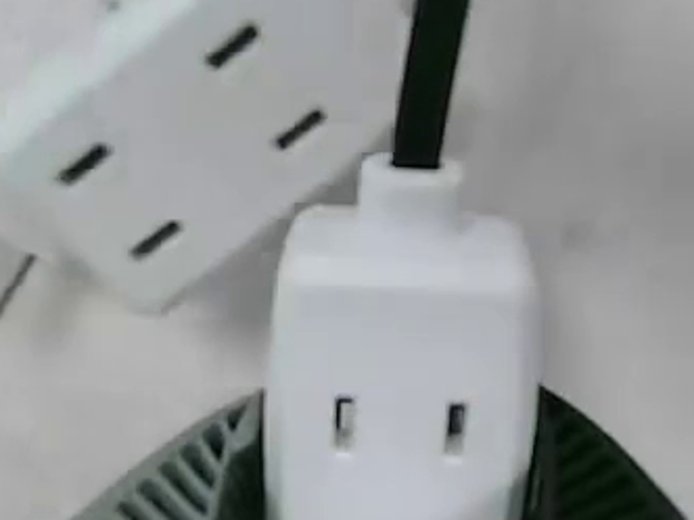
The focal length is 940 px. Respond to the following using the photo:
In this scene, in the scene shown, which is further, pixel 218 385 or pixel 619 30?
pixel 218 385

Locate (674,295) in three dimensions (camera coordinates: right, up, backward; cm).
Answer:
(4.8, -0.5, -13.7)

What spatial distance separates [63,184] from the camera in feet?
0.365

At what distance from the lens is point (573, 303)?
140 millimetres

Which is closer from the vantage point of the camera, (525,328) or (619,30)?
(525,328)

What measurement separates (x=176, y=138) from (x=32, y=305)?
5.3 cm

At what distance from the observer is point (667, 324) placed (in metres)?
0.139

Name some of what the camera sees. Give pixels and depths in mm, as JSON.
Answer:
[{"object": "white outlet block", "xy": [402, 443], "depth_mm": 106}]

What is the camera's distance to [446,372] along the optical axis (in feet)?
0.339

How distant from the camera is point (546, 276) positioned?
0.455 ft

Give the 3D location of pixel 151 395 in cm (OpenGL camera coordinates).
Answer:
(-3.2, -2.2, -15.3)

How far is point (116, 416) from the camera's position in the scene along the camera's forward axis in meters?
0.155

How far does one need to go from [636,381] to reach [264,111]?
71 mm

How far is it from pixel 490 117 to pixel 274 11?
0.037m

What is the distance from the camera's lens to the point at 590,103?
12.9 cm

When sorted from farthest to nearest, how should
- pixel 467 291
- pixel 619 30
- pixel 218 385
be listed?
pixel 218 385
pixel 619 30
pixel 467 291

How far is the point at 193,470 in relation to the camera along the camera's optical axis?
0.106m

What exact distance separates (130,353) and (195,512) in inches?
2.21
